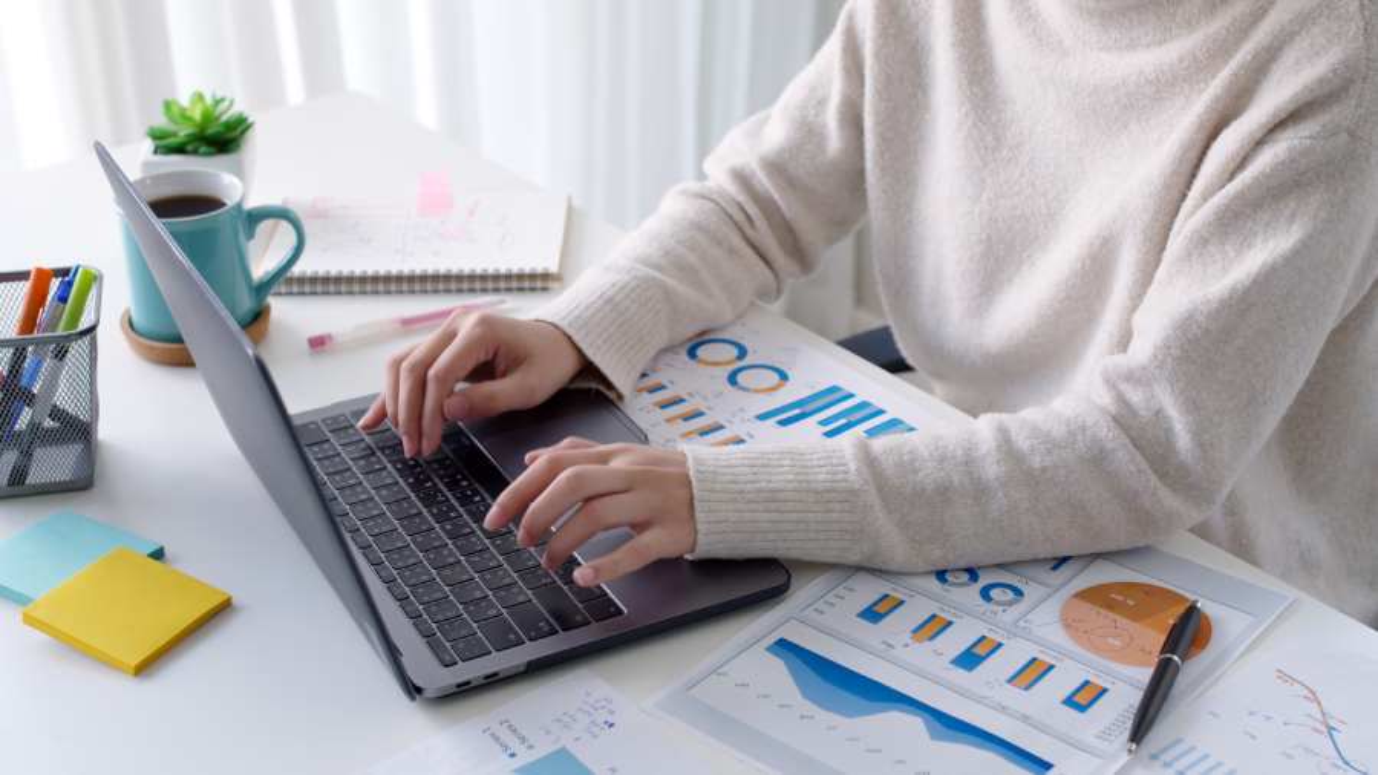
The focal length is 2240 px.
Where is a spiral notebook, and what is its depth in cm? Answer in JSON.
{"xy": [426, 242], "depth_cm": 150.8}
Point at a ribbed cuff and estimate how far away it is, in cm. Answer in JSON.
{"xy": [777, 503], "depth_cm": 118.0}
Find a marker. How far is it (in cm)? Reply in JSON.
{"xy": [394, 327], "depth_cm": 140.8}
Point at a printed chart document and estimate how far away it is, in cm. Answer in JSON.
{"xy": [770, 392], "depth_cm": 134.1}
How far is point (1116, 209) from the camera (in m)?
1.324
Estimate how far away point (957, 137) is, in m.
1.438
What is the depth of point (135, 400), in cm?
132.7
